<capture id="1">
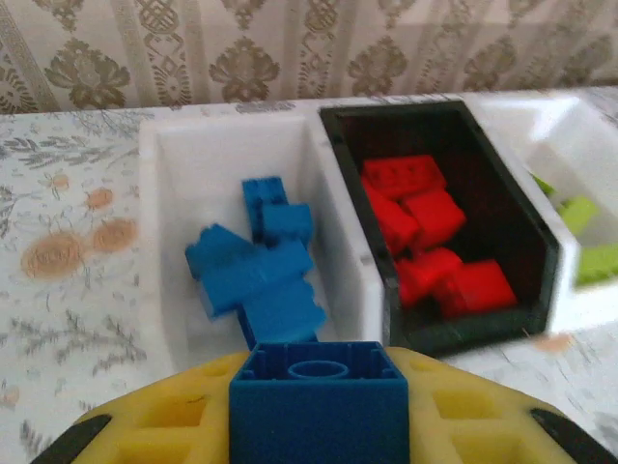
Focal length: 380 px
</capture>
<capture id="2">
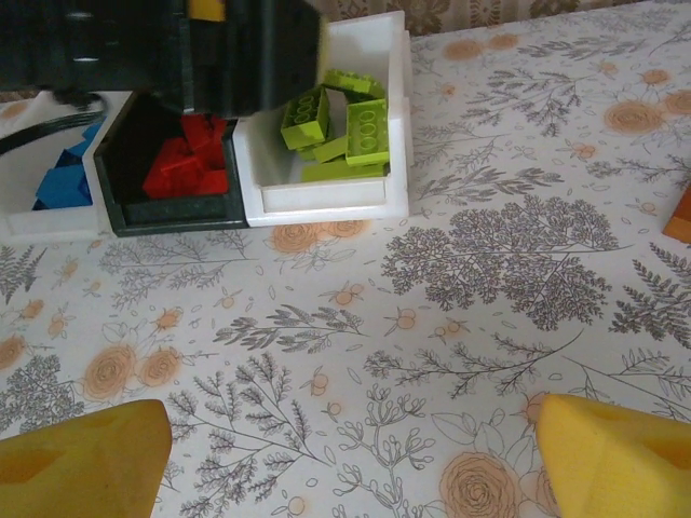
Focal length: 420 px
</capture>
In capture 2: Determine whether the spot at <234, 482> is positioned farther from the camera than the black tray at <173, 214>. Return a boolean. False
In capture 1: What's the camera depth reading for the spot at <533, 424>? 5.8 centimeters.
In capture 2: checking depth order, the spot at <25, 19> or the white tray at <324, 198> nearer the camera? The spot at <25, 19>.
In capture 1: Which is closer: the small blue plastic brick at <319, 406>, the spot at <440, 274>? The small blue plastic brick at <319, 406>.
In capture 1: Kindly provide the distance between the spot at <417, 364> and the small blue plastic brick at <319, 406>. 2.6 centimeters.
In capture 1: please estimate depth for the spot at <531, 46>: 42.4 centimeters.
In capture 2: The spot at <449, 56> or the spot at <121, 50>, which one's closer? The spot at <121, 50>.
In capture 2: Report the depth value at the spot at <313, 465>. 23.8 centimeters.
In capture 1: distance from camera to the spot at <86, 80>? 34.2 centimeters.
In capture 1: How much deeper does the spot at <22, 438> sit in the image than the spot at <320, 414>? 14.2 centimeters.
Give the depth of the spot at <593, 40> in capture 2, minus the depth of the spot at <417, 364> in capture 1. 31.6 centimeters.
